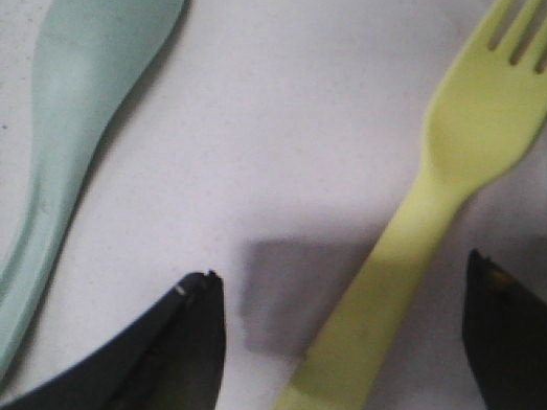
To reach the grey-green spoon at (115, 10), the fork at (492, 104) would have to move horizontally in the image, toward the left.
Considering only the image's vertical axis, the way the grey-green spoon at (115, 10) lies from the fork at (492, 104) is up.
